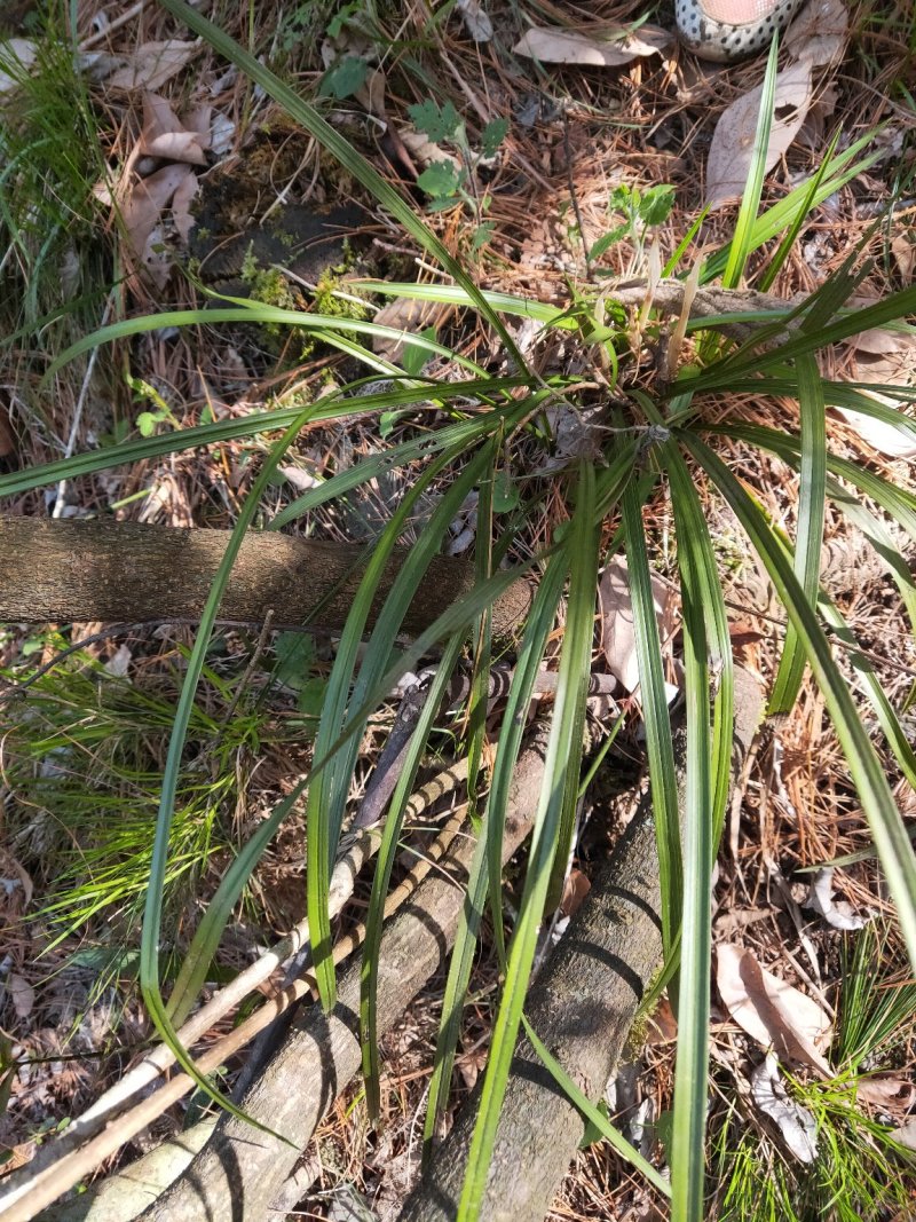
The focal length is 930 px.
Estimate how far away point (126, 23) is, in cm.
83.2
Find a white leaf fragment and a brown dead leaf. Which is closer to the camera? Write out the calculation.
White leaf fragment: at (784, 1110), depth ≈ 62.3 cm
Brown dead leaf: at (591, 46), depth ≈ 71.8 cm
Compare the depths: 62.3 < 71.8
Closer to the camera: white leaf fragment
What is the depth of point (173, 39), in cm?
82.1
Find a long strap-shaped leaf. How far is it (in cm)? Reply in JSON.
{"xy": [175, 770], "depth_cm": 49.1}
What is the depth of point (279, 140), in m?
0.77
